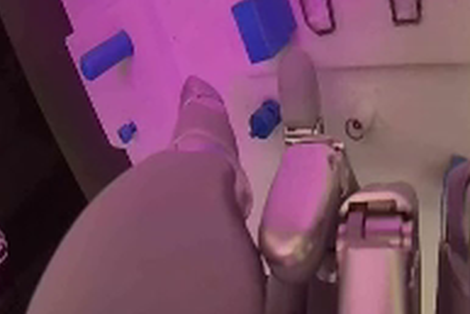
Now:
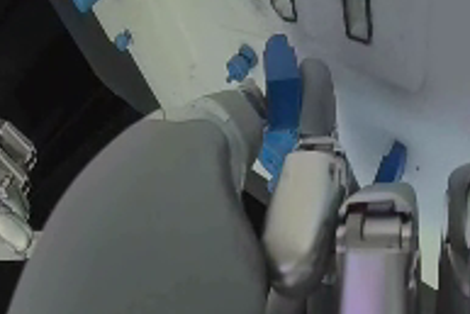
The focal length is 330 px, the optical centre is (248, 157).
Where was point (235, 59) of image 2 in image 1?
[259, 111]
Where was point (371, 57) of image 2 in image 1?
[422, 38]
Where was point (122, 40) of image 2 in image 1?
[125, 134]
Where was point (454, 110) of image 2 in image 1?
out of view
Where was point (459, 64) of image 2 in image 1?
out of view
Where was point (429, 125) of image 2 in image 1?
out of view
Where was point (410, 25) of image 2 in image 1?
out of view
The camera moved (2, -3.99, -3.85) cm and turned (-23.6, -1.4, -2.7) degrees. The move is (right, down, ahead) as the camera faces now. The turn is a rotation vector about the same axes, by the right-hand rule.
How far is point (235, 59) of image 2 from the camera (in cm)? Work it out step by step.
Same point in image 1: (259, 111)
Lens distortion: too large to triangulate
Estimated depth ≈ 18.9 cm
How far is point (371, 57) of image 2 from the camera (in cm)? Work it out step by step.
Same point in image 1: (422, 38)
Lens distortion: too large to triangulate
Estimated depth ≈ 12.3 cm
